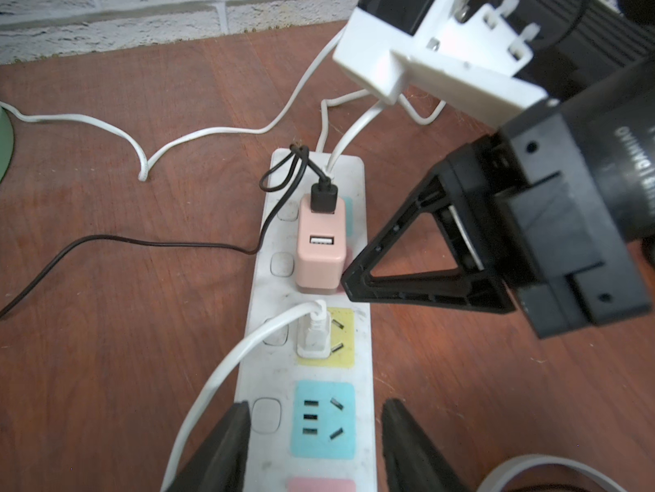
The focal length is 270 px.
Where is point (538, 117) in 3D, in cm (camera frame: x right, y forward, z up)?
(6.1, 8.2, 3.5)

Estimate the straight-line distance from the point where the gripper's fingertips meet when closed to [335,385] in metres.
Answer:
0.068

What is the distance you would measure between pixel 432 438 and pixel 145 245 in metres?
0.238

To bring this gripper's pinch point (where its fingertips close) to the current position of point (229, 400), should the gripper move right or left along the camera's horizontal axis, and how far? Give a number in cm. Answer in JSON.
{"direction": "left", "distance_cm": 5.9}

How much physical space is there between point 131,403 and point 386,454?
6.25 inches

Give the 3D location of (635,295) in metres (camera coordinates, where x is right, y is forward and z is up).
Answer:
(0.087, 0.080, -0.013)

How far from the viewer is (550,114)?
0.264ft

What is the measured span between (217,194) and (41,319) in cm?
14.1

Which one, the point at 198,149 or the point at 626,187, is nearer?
the point at 626,187

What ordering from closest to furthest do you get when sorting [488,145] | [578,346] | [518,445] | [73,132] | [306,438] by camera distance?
[488,145] < [306,438] < [518,445] < [578,346] < [73,132]

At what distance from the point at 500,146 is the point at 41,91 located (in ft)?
1.309

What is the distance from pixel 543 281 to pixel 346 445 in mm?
120

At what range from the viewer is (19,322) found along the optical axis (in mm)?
174

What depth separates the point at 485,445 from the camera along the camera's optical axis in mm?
175

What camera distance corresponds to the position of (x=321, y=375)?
0.522 ft

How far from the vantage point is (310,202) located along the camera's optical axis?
165 mm

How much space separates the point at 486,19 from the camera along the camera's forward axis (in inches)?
4.59

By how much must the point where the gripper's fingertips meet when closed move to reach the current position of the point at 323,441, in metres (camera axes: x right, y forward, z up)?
(0.000, 0.050, -0.046)

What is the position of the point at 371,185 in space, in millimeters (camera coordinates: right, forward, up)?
(40, 255, 51)

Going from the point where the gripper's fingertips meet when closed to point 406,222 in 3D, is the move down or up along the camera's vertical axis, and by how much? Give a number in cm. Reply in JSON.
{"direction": "up", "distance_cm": 6.2}

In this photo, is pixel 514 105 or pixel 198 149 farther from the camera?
pixel 198 149

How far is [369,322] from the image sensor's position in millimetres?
179

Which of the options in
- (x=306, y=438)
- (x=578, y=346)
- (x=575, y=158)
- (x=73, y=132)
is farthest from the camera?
(x=73, y=132)

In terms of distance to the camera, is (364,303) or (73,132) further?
(73,132)

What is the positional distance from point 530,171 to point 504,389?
6.66 inches

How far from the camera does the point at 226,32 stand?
0.367 m

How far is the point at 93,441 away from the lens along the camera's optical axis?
15.2 centimetres
